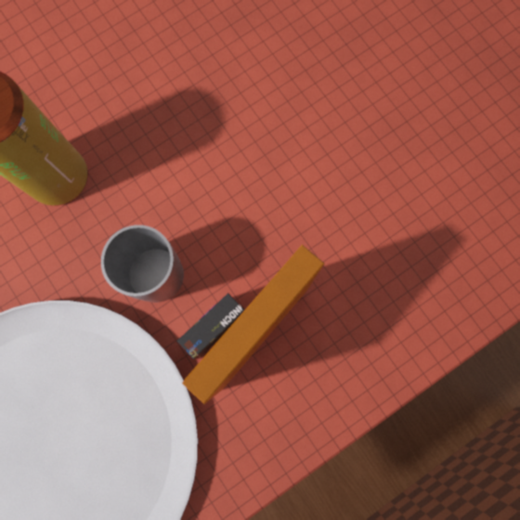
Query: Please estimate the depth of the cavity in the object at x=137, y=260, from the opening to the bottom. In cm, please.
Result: 6.5
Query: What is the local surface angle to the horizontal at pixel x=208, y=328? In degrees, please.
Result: 0
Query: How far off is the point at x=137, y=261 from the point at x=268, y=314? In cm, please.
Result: 17.3
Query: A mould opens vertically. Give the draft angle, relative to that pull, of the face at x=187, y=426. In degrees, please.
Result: 56
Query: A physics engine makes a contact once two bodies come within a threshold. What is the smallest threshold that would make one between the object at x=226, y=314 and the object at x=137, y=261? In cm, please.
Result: 3.1
